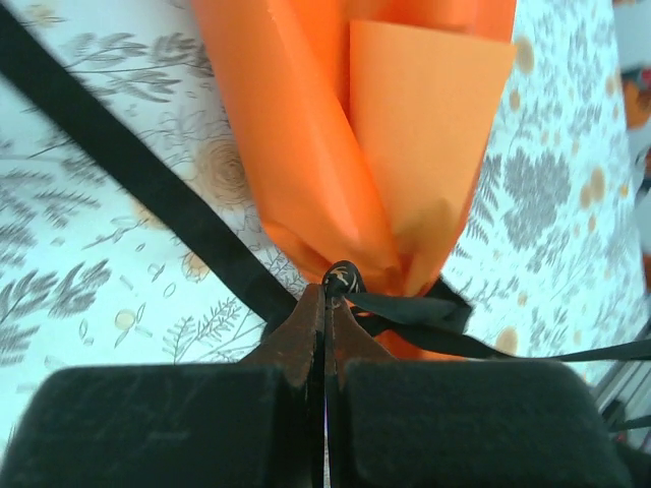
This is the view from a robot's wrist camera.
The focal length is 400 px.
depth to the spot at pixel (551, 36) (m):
0.449
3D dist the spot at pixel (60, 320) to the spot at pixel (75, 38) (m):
0.135
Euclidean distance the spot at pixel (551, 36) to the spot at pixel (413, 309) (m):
0.432
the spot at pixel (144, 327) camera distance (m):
0.208
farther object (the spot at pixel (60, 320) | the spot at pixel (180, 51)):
spot at pixel (180, 51)
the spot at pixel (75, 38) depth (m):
0.189
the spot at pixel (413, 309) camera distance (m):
0.192
